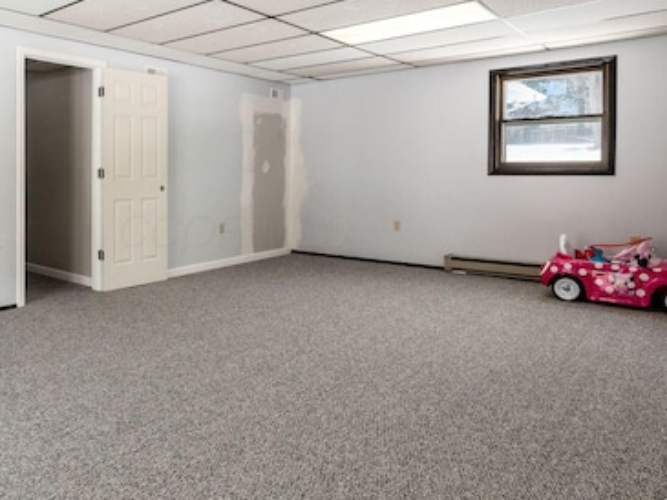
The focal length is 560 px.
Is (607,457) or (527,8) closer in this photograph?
(607,457)

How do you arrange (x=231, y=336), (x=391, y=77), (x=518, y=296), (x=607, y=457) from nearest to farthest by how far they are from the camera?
1. (x=607, y=457)
2. (x=231, y=336)
3. (x=518, y=296)
4. (x=391, y=77)

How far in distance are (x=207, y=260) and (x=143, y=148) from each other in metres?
1.53

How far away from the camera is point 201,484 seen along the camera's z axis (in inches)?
77.2

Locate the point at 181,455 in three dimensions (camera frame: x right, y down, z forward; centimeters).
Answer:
(-60, 80, 215)

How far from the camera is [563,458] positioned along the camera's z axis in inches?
93.0

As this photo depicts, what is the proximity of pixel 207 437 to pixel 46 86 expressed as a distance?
4.61 m

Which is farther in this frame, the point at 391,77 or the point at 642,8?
the point at 391,77

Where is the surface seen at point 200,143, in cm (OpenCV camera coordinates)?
(-147, -117, 591)

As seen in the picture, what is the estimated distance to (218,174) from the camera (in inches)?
243

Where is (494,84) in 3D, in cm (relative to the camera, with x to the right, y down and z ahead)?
(158, -170, 605)

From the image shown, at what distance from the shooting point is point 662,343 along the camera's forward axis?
4.00 m

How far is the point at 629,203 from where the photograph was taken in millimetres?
5569

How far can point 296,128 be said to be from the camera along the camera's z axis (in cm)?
719

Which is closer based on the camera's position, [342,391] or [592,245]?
[342,391]

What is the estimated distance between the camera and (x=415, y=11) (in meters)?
4.13

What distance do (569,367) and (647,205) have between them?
2.71 m

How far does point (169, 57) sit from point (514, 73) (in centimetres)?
346

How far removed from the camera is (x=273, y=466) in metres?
2.12

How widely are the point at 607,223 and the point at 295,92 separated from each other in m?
3.77

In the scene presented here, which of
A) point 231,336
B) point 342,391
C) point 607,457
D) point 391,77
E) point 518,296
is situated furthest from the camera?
point 391,77

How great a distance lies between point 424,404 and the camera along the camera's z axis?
2.79 meters

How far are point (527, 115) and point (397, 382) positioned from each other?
3.92 m
